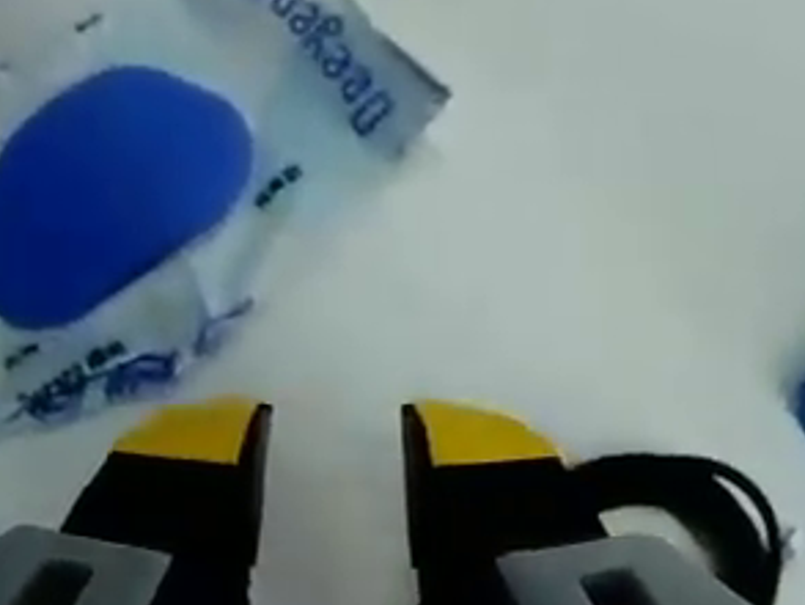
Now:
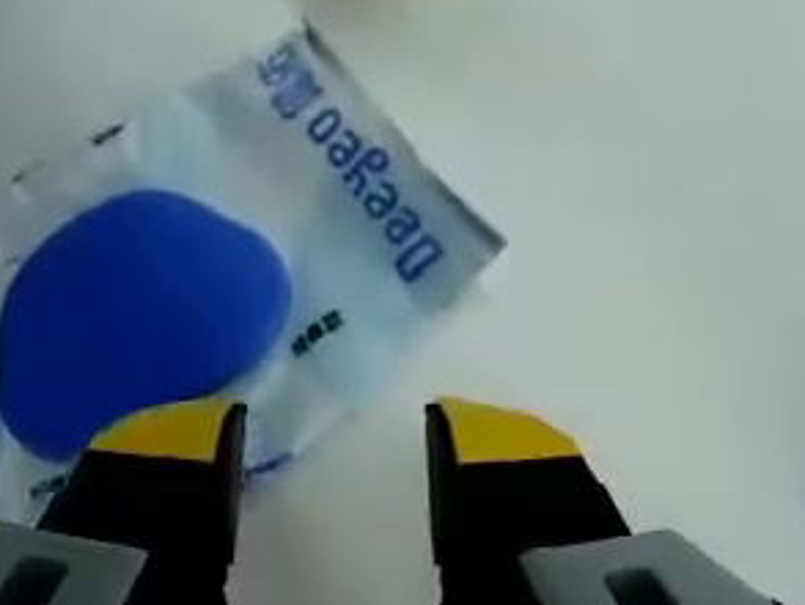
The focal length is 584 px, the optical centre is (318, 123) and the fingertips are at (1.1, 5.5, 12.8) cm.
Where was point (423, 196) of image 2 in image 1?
[375, 56]
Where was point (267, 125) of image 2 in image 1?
[235, 4]
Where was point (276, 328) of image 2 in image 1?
[239, 186]
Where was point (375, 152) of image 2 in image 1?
[331, 19]
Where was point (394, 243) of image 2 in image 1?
[349, 100]
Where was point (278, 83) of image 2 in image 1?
out of view
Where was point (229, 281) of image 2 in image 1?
[197, 146]
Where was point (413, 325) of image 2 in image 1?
[366, 176]
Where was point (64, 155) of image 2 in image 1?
[47, 42]
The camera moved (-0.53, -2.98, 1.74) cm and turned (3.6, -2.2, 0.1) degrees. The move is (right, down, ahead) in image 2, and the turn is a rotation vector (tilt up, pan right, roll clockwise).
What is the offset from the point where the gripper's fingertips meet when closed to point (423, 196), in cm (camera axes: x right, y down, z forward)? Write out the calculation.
Same point in image 1: (375, 56)
Lens distortion: small
Corrected for the turn = (375, 56) rotated by (-3.6, 2.2, -0.1) degrees = (397, 93)
Shift in y = 93 - 196 = -103 px
Pixels from centre = 93 - 123 = -30 px
Depth = (focal length × move down - pixels from centre × move ahead) / shift = (584 × (-2.98) - (-30) × 1.74) / (-103) = (-1740.32 - (-52.2)) / (-103) = -1688.12 / (-103) = 16.4 cm
Right of the camera = (x - centre x) × depth / focal length = (423 - 318) × 16.4 / 584 = 2.9 cm
Down from the camera = (y - centre y) × depth / focal length = (196 - 123) × 16.4 / 584 = 2.0 cm
Offset = (right, down, depth) - fingertips = (2.9, 2.0, 16.4) - (1.1, 5.5, 12.8) = (1.8, -3.5, 3.6) cm
Is that point where the fingertips would close? no
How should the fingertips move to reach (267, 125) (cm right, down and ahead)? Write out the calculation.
Same point in image 1: (235, 4)
Lens distortion: small
Corrected for the turn = (235, 4) rotated by (-3.6, 2.2, -0.1) degrees = (258, 42)
Shift in y = 42 - 125 = -83 px
Pixels from centre = 42 - 123 = -81 px
Depth = (focal length × move down - pixels from centre × move ahead) / shift = (584 × (-2.98) - (-81) × 1.74) / (-83) = (-1740.32 - (-140.94)) / (-83) = -1599.38 / (-83) = 19.3 cm
Right of the camera = (x - centre x) × depth / focal length = (267 - 318) × 19.3 / 584 = -1.7 cm
Down from the camera = (y - centre y) × depth / focal length = (125 - 123) × 19.3 / 584 = 0.1 cm
Offset = (right, down, depth) - fingertips = (-1.7, 0.1, 19.3) - (1.1, 5.5, 12.8) = (-2.8, -5.4, 6.5) cm
Is that point where the fingertips would close? no
